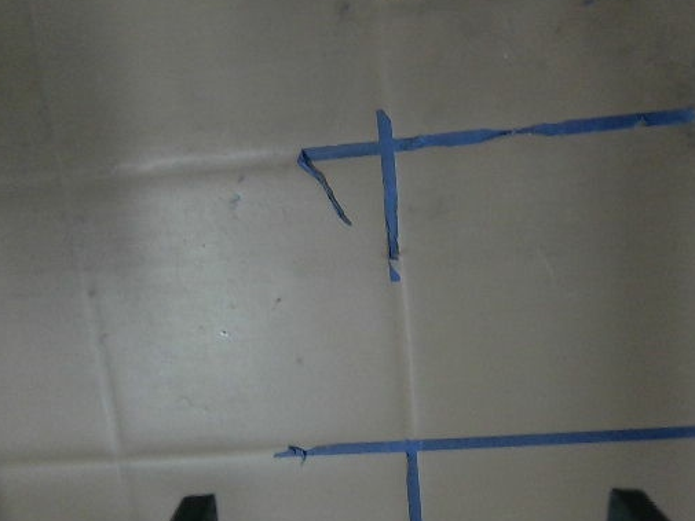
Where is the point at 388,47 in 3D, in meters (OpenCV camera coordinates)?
(0.029, -0.150, 0.452)

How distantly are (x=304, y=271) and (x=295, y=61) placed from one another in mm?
154

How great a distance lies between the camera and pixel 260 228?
48.9 cm

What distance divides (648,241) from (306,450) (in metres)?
0.31

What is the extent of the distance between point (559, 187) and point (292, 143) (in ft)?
0.64

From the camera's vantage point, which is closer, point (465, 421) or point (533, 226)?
point (533, 226)

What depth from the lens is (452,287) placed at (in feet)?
1.58

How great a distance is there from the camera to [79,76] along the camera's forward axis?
481mm

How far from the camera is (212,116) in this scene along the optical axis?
476 mm

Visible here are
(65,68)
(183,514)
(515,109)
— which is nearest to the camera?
(183,514)

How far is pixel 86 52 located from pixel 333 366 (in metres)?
0.30

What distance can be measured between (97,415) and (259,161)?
0.842 ft

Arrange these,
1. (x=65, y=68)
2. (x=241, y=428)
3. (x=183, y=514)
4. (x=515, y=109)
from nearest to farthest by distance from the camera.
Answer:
1. (x=183, y=514)
2. (x=515, y=109)
3. (x=65, y=68)
4. (x=241, y=428)

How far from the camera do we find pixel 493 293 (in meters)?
0.48

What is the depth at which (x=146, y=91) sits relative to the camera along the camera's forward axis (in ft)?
1.57

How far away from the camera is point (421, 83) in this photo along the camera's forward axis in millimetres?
455

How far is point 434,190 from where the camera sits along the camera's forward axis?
469mm

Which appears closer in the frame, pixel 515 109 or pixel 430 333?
pixel 515 109

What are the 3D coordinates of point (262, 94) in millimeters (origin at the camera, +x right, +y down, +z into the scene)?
(-62, -121, 469)

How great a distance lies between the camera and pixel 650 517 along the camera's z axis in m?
0.13

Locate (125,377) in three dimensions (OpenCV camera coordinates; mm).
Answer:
(-182, 96, 527)

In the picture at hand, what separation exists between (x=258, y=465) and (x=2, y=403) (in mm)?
224
